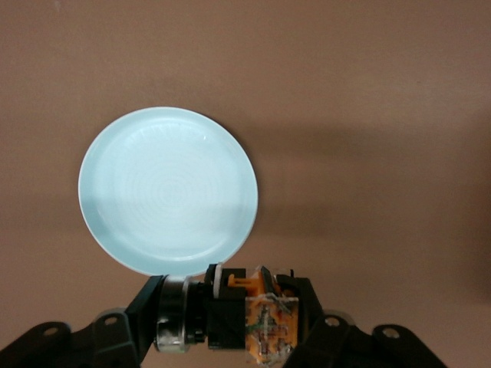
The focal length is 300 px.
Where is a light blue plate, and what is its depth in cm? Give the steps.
Location: (167, 185)
Edges: (78, 191), (257, 191)
Size in the image = 257 - 78 = 179 px
Physical size ~ 18.5 cm
Depth = focal length * physical size / size in the image = 300 * 18.5 / 179 = 31.0 cm
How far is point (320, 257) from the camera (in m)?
0.358
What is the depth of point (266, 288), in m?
0.136
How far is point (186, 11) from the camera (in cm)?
28.6
